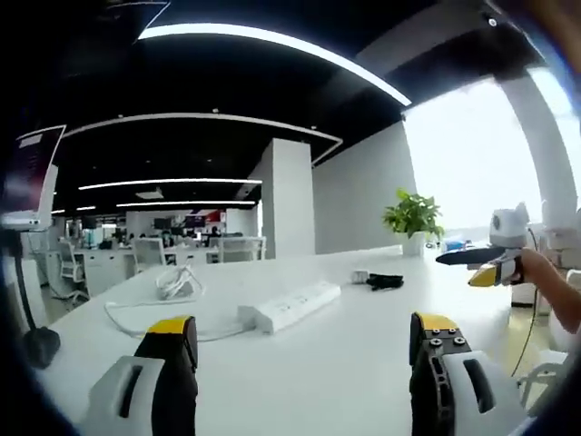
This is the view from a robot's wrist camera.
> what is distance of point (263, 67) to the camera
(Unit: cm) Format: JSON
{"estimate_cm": 161.6}
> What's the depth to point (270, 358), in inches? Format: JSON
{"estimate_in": 7.2}
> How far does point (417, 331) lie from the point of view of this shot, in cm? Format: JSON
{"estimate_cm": 7.9}
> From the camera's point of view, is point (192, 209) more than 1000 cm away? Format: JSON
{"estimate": false}
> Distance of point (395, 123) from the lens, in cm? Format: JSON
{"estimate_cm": 229.4}
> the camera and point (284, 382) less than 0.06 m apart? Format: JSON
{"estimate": false}
